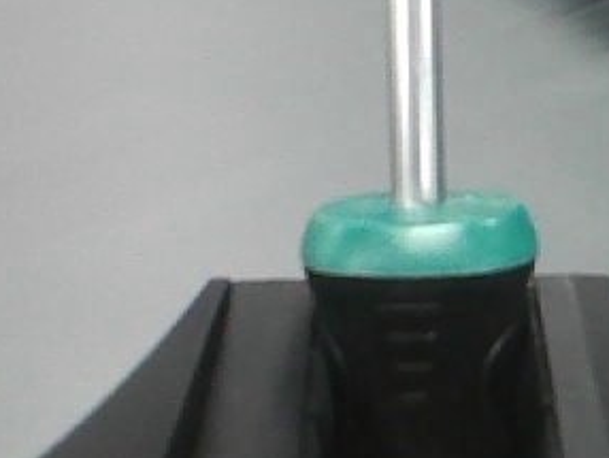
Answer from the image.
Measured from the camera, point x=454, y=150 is 1.76 m away.
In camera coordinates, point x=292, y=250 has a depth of 1.63 m.
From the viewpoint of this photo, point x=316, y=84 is 1.92 m away.
